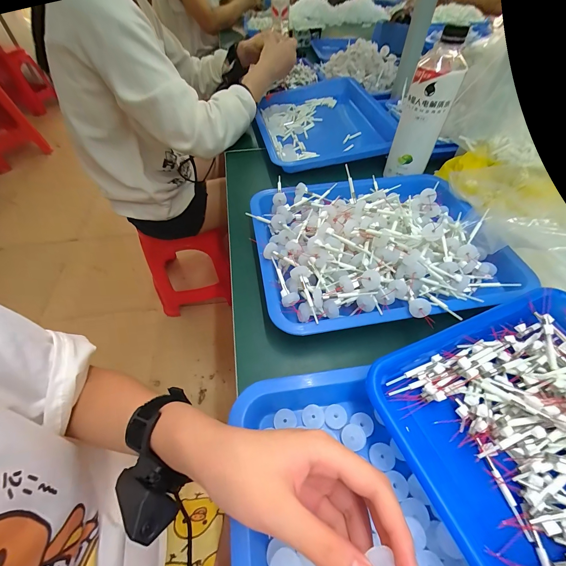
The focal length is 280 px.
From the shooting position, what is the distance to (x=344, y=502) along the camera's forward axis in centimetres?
19.0

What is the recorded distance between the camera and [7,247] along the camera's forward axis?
1.47 metres

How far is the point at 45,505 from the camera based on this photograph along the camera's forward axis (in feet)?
0.74

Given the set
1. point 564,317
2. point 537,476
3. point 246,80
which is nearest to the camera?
point 537,476

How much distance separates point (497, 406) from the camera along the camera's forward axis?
229 mm

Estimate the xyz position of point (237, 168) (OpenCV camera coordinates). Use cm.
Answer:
(-9.8, -24.9, 59.8)

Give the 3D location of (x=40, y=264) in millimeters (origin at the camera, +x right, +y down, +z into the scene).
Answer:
(-1270, -97, 1442)

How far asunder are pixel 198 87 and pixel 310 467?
1.15 m

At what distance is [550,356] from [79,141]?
856 mm

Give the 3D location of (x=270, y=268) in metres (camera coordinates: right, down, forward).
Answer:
(-0.016, -0.019, 0.353)

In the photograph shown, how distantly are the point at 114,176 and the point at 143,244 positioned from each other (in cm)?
31.4

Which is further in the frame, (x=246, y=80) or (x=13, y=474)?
(x=246, y=80)

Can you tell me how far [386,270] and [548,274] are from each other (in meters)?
0.20

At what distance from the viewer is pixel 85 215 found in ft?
4.82

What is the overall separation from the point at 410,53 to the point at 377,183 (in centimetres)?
43.7

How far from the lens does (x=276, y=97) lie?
2.293 ft

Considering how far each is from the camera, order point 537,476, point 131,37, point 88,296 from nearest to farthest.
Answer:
point 537,476 → point 131,37 → point 88,296

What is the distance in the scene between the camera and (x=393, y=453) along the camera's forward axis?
24.4 cm

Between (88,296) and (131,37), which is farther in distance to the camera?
(88,296)

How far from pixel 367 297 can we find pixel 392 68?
28.81 inches

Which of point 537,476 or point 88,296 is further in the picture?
point 88,296

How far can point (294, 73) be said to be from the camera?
33.45 inches

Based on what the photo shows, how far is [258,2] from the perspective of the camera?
5.750 feet
